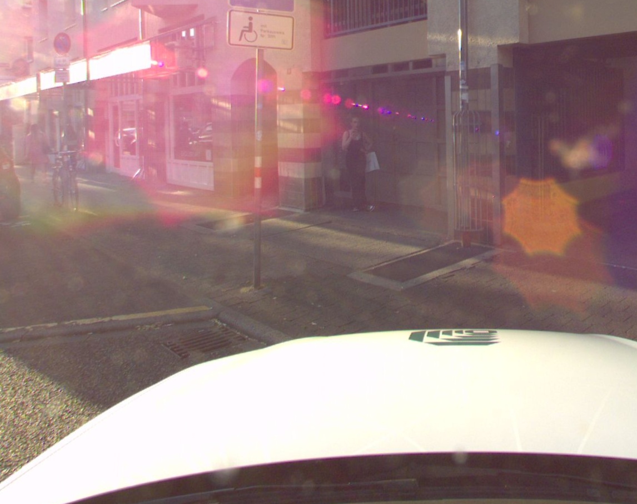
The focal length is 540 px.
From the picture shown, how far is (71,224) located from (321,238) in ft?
14.8

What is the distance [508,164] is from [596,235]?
1.39 metres

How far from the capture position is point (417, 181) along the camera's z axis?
9.10 m

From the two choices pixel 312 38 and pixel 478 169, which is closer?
pixel 478 169

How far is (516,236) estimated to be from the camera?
622 cm

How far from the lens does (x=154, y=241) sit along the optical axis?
8.08 meters

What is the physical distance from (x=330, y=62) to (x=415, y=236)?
10.8 feet

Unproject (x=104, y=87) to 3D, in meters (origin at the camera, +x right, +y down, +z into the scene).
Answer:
(-6.35, -5.04, 17.76)

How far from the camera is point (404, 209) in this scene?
885cm

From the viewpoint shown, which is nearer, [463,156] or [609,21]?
[609,21]

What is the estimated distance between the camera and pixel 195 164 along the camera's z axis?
13.3 metres

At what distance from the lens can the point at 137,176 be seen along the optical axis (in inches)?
639

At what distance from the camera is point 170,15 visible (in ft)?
41.5

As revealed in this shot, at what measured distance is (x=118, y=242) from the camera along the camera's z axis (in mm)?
8136

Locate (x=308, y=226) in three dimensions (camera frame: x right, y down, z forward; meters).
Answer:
(-0.09, -0.37, 8.06)

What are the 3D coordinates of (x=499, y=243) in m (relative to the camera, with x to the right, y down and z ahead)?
(2.09, -0.04, 6.07)

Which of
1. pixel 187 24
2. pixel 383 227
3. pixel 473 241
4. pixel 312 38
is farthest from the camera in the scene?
pixel 187 24

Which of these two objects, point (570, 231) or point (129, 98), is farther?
point (129, 98)

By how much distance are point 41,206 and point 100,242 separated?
4304 mm

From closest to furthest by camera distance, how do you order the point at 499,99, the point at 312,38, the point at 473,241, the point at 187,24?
the point at 499,99 < the point at 473,241 < the point at 312,38 < the point at 187,24

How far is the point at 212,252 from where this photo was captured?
7082 mm

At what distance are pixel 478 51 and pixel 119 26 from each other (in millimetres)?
12635

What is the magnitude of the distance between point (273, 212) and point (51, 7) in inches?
658
